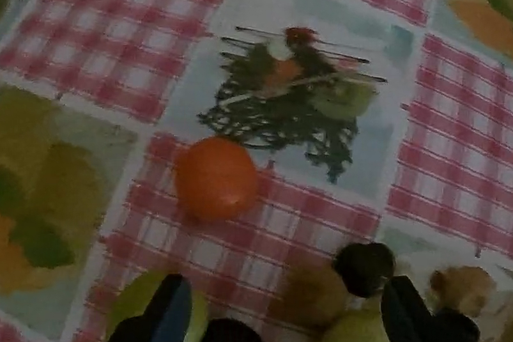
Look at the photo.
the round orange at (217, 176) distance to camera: 0.16 m
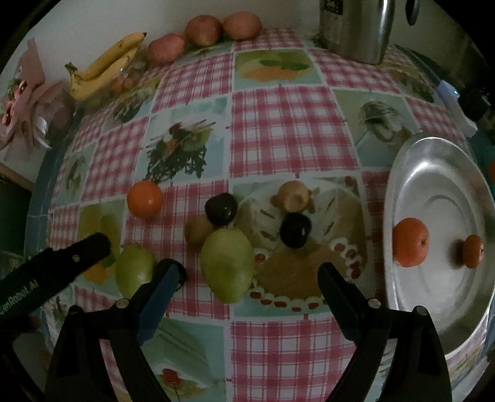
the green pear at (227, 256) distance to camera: 0.12 m
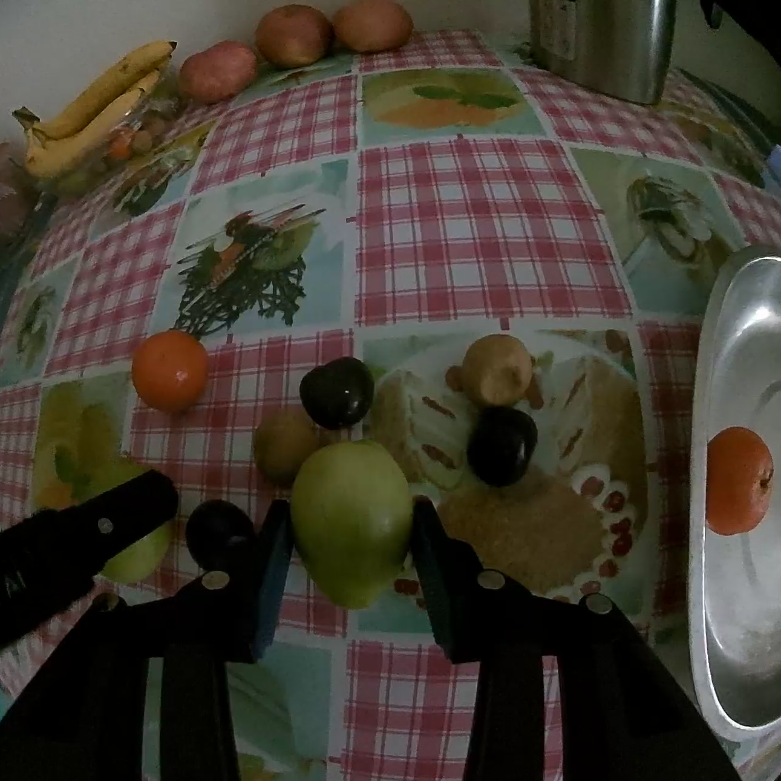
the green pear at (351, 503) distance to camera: 0.10 m
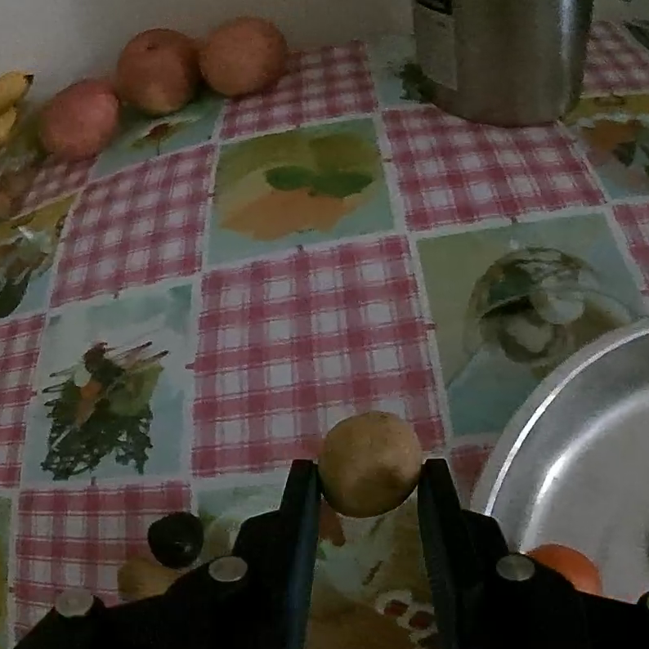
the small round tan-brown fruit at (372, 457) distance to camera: 0.11 m
